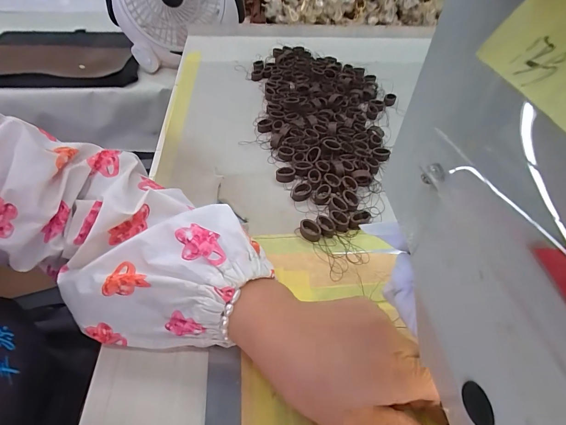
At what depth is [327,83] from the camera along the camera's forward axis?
46.2 cm

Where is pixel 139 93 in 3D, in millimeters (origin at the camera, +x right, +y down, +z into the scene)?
(-288, -238, 620)

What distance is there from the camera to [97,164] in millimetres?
235

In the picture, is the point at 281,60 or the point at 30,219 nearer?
the point at 30,219

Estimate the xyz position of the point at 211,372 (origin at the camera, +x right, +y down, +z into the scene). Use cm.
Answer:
(-5.0, 11.1, 21.4)

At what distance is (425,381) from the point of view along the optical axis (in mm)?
158

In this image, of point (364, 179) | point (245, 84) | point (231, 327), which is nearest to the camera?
point (231, 327)

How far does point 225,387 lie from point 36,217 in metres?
0.161

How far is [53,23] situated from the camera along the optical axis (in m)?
1.090

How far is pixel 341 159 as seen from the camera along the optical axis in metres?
0.342

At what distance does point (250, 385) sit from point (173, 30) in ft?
2.248

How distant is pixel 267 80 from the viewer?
468 millimetres

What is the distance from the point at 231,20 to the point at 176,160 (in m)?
0.415

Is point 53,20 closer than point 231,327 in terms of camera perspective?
No

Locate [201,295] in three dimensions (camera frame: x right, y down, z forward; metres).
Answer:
(-0.049, 0.051, 0.188)

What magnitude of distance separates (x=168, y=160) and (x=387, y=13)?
77.3cm

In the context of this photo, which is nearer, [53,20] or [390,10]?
[390,10]

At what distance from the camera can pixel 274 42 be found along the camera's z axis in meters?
0.587

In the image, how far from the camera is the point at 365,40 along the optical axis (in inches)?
24.74

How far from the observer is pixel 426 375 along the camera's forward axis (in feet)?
0.520

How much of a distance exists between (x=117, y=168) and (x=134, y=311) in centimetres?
11.0

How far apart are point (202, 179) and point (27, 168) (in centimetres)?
16.3

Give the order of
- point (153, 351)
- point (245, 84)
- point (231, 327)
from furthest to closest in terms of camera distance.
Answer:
point (245, 84), point (153, 351), point (231, 327)
